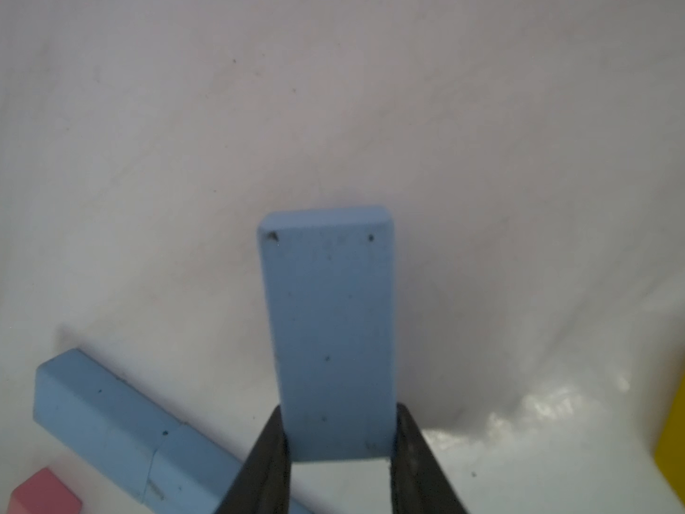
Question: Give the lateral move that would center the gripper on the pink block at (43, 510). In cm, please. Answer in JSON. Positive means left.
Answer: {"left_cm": 14.0}

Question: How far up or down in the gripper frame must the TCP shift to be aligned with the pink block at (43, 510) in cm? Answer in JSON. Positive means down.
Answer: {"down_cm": 8.4}

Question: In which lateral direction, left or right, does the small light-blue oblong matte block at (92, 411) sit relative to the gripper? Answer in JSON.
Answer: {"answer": "left"}

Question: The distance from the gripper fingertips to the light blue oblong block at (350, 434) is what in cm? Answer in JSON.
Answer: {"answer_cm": 1.9}

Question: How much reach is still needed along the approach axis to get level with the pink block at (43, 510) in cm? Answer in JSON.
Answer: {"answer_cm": 1.8}

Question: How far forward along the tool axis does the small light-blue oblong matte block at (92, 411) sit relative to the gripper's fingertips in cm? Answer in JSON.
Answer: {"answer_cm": 1.6}

